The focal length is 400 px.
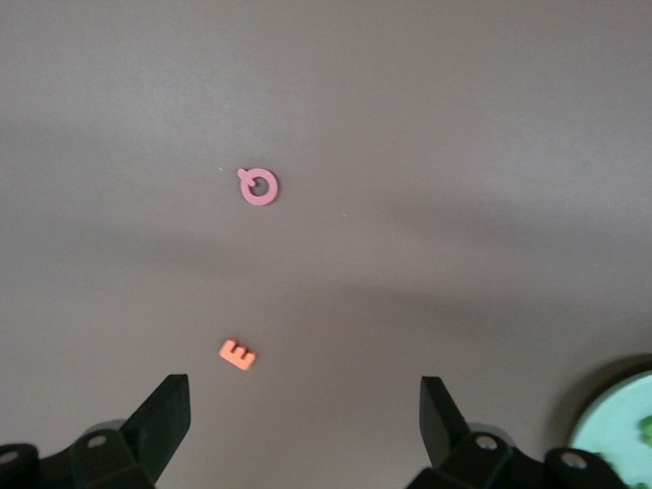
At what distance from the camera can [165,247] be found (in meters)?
0.37

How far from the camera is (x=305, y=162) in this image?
0.35 meters

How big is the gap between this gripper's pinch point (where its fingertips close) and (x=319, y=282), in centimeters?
21.4

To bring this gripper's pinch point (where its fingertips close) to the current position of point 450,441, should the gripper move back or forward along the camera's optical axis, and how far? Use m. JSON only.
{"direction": "back", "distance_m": 0.051}

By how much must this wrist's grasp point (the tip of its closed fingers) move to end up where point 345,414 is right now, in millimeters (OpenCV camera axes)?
(27, 108, 242)

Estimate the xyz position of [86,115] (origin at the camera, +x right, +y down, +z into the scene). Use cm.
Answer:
(-21.8, -11.9, 35.0)

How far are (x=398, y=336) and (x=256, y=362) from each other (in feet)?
0.47

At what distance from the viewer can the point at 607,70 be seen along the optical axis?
0.33m

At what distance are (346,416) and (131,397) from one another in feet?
0.74

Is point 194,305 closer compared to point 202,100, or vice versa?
point 202,100

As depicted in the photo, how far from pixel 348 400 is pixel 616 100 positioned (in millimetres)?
367

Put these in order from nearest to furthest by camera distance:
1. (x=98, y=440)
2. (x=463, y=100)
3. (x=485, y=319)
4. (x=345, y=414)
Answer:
(x=98, y=440)
(x=463, y=100)
(x=485, y=319)
(x=345, y=414)

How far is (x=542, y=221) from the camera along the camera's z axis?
35.6 centimetres

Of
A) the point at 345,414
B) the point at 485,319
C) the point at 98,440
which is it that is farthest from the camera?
the point at 345,414

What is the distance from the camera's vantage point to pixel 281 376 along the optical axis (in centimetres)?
39.9

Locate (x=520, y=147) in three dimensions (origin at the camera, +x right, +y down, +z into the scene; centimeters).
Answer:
(16.7, -8.9, 34.3)

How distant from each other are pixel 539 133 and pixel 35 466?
385 millimetres

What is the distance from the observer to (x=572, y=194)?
0.35 meters

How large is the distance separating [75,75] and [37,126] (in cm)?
6.0

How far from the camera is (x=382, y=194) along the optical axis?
0.36 meters

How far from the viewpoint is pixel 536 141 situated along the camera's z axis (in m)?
0.34

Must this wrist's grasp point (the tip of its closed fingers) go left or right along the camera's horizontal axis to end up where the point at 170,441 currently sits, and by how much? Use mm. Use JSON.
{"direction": "left", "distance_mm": 44}

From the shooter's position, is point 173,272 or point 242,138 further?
point 173,272

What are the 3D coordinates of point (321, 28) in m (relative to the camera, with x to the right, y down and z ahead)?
(-0.007, -0.185, 0.329)

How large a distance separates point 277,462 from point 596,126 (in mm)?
449

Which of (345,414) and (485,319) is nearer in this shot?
(485,319)

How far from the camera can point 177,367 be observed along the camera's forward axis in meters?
0.40
